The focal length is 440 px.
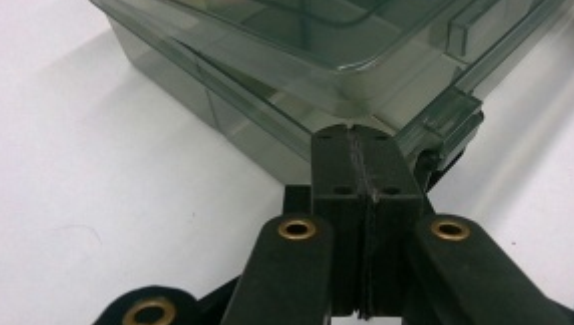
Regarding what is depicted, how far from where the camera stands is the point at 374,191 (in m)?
0.08

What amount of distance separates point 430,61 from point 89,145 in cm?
12.9

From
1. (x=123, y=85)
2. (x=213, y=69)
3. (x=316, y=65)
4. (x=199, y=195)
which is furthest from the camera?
(x=123, y=85)

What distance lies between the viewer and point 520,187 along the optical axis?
147 millimetres

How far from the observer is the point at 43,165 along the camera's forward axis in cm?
16.7

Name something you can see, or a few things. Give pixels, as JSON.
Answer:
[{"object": "box", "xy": [294, 31]}]

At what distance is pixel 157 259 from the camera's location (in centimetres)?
14.0

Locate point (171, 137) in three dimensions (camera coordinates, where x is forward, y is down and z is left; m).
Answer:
(0.171, -0.009, 0.044)

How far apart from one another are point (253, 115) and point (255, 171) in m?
0.04

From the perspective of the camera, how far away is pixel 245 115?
0.423ft

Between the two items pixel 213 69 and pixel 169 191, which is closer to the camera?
pixel 213 69

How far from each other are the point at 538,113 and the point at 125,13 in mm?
157

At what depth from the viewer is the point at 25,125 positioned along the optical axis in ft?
0.59

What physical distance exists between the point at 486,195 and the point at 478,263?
0.09 metres

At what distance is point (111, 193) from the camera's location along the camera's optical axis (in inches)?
6.17

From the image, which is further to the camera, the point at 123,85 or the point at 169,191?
the point at 123,85

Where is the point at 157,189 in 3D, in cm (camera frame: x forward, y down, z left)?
(15.7, 1.0, 4.5)

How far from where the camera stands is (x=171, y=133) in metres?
0.17
